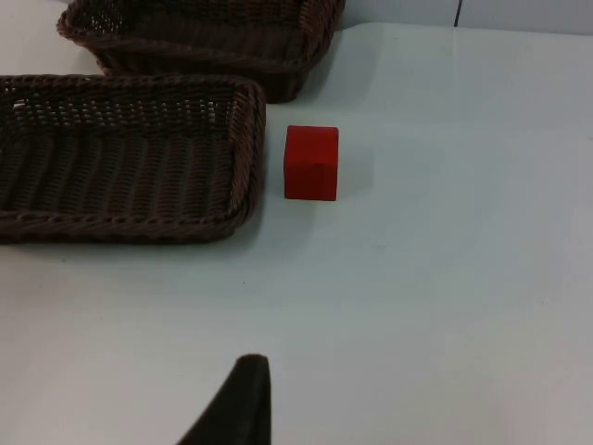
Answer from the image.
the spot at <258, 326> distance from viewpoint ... 438 mm
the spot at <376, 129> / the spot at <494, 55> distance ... 199 mm
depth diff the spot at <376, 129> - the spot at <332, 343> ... 161 mm
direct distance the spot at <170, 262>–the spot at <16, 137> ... 226 mm
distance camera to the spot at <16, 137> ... 566 mm
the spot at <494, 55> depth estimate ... 671 mm
